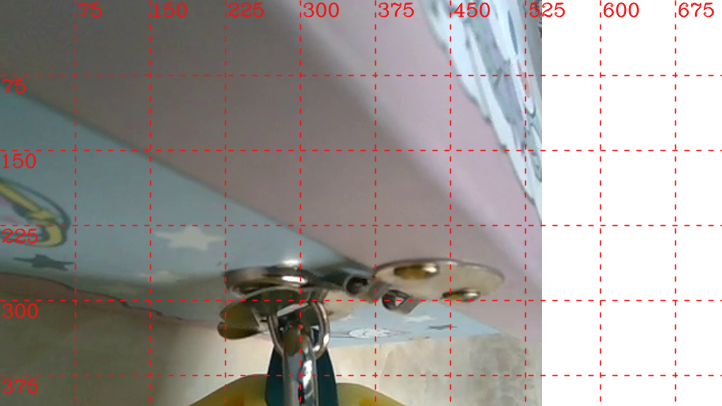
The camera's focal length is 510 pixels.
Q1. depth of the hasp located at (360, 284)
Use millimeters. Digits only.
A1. 75

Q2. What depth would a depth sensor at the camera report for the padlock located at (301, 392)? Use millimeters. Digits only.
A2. 72

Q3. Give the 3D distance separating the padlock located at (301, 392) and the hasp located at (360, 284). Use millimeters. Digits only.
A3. 18

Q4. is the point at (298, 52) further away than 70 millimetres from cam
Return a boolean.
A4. False

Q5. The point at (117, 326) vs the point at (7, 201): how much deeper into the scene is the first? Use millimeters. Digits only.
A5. 43

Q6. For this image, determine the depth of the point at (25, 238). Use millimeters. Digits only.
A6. 63

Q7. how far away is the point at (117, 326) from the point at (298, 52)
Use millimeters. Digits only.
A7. 77

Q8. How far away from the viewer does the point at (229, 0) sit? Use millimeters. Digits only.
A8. 32

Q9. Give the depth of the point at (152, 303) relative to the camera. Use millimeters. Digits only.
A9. 92

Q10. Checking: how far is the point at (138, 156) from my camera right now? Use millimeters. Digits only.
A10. 45

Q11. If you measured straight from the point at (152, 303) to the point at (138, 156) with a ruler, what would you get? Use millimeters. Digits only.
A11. 53

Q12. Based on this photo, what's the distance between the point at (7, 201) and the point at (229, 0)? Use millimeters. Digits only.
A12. 35

